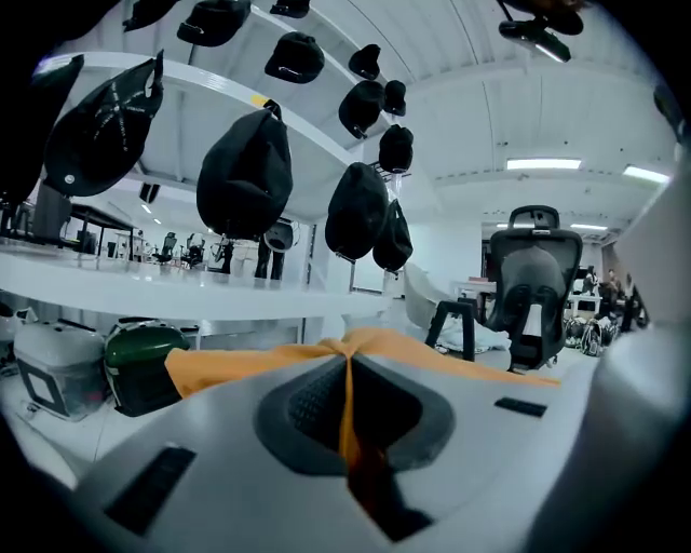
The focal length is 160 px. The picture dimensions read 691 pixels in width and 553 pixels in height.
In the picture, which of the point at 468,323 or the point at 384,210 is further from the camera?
the point at 468,323

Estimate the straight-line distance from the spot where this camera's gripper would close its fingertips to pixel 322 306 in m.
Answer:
0.285

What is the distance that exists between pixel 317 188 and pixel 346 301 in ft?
1.457

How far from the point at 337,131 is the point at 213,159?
83.4cm

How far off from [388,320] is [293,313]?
43.8 centimetres

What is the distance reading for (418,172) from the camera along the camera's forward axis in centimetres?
259.3

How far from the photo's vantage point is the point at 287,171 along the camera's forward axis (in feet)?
0.791

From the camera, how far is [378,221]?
1.249ft

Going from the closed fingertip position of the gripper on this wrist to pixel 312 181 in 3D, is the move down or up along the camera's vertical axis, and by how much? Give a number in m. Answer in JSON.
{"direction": "up", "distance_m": 0.394}

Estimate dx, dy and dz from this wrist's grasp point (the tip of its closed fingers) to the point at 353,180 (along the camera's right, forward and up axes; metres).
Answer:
(0.007, 0.243, 0.280)

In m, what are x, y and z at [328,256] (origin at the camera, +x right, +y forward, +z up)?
(-0.111, 0.971, 0.122)

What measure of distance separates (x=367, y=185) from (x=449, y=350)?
58.9cm

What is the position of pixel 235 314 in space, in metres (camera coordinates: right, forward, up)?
(-0.189, 0.242, -0.065)

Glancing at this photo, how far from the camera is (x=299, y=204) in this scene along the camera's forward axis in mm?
761

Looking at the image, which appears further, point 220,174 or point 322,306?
point 322,306

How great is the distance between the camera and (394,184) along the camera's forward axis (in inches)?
24.97

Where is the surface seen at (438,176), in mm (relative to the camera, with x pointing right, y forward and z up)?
(1837, 2714, 2012)

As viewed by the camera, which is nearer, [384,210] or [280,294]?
[280,294]

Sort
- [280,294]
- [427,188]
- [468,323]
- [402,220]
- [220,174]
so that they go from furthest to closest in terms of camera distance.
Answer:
[427,188] > [402,220] > [468,323] > [280,294] > [220,174]

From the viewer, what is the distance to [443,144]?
189.2cm

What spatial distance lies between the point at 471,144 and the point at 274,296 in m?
3.213

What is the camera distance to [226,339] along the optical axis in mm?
704

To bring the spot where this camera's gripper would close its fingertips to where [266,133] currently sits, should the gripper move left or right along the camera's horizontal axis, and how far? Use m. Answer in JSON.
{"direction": "left", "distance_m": 0.136}

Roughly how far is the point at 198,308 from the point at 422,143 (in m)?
3.107

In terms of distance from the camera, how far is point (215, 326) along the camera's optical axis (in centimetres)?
70.9

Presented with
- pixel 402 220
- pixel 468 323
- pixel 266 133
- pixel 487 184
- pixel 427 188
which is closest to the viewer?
pixel 266 133

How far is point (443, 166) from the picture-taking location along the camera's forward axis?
2.411 meters
